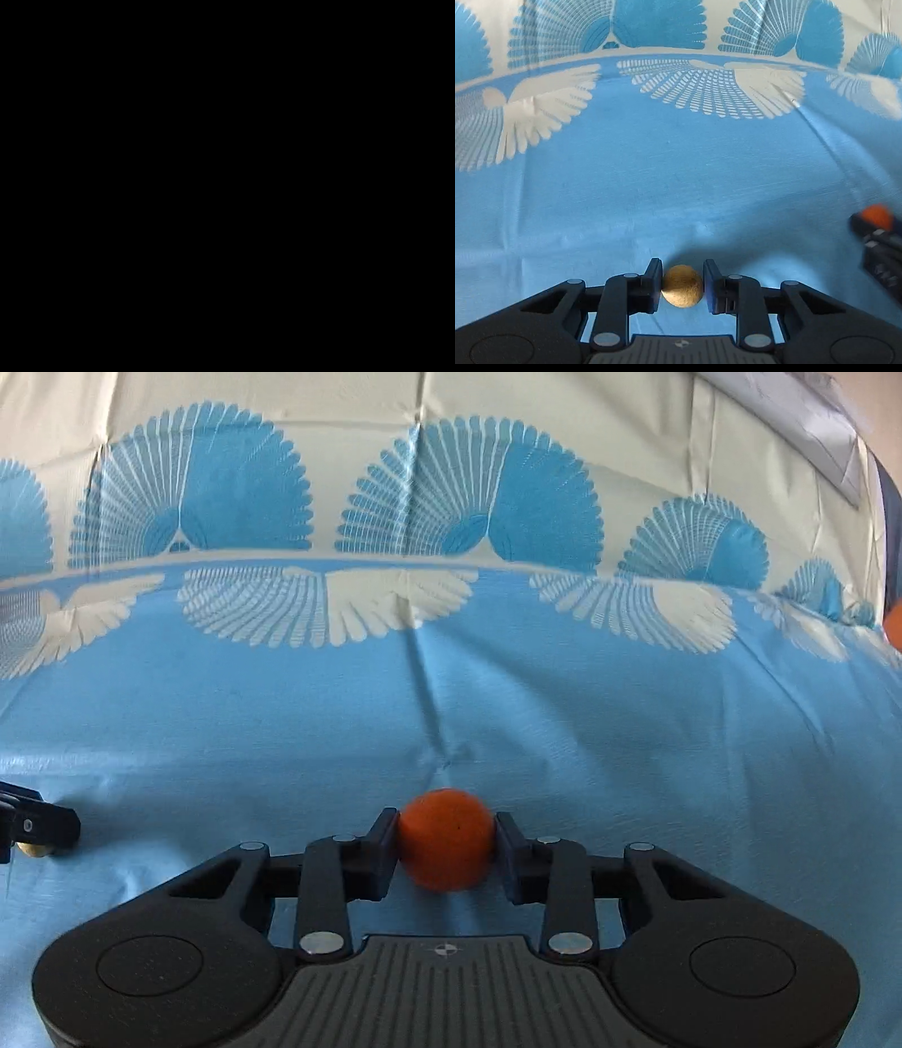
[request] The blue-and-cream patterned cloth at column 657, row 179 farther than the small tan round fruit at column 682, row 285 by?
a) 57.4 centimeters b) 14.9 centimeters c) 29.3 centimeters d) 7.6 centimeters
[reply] d)
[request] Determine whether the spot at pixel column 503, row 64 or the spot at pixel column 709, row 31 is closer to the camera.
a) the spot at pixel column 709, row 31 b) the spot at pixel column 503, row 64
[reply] b)
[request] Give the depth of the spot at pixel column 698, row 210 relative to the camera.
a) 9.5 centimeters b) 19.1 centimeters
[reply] b)
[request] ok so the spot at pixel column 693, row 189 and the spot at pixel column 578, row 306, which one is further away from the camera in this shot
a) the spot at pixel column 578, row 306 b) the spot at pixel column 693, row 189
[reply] b)
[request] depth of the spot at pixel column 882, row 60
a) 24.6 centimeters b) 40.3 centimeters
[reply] b)
